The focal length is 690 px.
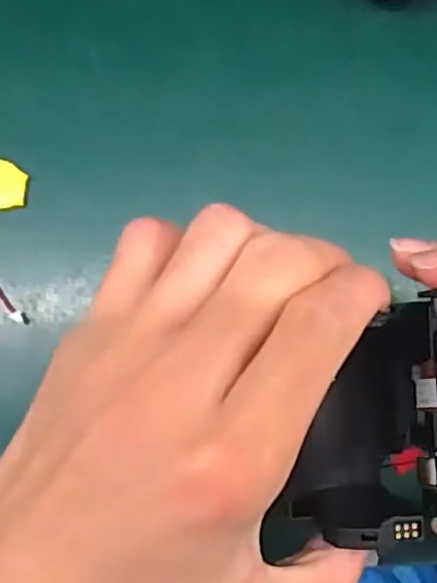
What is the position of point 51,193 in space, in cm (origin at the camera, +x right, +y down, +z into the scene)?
(-6.9, -4.0, 32.4)

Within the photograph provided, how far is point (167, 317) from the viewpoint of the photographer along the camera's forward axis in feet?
0.57

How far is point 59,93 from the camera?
33.0cm

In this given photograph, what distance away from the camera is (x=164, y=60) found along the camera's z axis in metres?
0.33

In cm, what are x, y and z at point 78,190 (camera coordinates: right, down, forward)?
(-5.8, -4.2, 32.5)

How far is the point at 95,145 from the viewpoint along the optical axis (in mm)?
328

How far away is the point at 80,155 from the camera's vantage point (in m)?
0.33

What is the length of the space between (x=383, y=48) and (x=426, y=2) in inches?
1.13

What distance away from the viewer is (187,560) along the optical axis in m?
0.16

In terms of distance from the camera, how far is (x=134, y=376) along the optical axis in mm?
167

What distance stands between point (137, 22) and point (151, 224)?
164mm

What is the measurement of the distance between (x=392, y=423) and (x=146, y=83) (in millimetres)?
193

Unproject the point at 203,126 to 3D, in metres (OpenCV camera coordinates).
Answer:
(-0.004, -0.072, 0.329)

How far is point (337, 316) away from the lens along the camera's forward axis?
0.17 m

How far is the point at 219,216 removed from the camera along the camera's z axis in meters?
0.18

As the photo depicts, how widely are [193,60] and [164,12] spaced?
2.3cm
